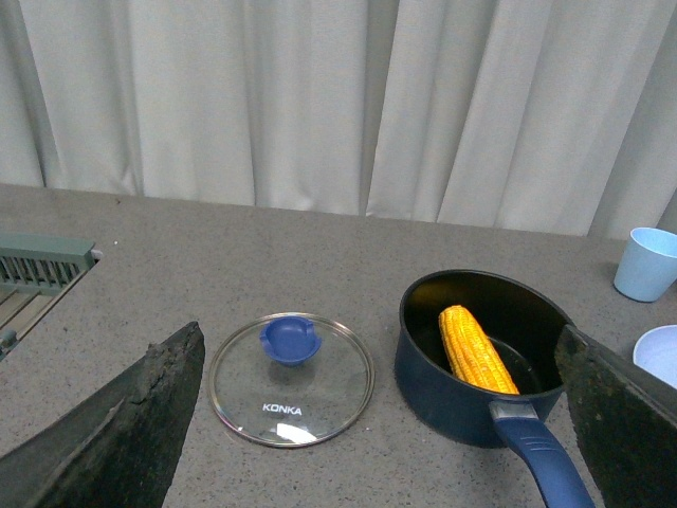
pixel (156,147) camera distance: 70.3 cm.
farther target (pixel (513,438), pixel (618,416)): Pixel (513,438).
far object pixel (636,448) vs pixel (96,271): Pixel (96,271).
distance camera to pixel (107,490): 6.5 cm.
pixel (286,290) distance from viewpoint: 56.0 cm.
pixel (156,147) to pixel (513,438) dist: 66.9 cm.
